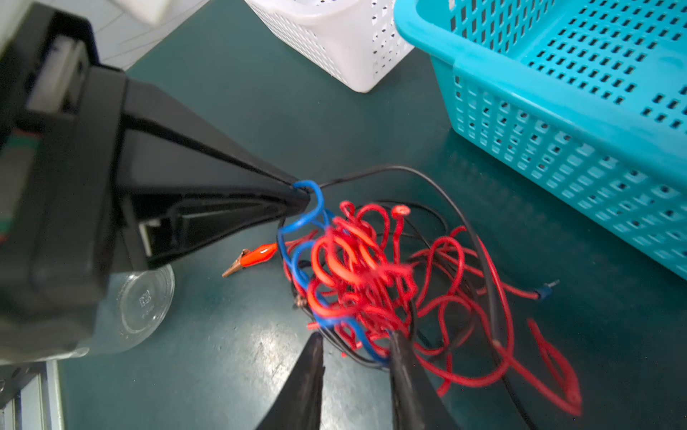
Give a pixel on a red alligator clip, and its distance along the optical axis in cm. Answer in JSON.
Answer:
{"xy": [256, 254], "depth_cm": 21.6}

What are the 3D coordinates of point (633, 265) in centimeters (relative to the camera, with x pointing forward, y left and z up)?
(15.2, -17.6, -3.4)

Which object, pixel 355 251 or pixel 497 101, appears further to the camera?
pixel 497 101

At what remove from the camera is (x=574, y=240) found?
0.165m

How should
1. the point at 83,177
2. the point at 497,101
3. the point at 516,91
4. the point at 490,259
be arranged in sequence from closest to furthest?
1. the point at 83,177
2. the point at 516,91
3. the point at 497,101
4. the point at 490,259

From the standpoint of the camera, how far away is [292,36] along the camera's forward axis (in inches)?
10.14

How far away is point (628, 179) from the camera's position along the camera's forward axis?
110mm

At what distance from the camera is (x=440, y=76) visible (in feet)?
0.532

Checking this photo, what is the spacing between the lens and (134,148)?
0.075 metres

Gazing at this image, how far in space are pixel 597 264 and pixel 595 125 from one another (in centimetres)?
11.7

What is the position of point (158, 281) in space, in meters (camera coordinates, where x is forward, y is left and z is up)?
(0.234, 0.191, -0.067)

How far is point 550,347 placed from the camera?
0.146 metres

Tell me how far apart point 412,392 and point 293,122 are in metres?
0.267

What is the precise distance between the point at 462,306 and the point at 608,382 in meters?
0.081

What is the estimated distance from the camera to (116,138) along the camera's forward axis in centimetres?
7.3

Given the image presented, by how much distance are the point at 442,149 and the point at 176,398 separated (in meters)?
0.294

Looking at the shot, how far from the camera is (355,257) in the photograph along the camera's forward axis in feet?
0.329

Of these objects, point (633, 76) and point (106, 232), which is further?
point (633, 76)
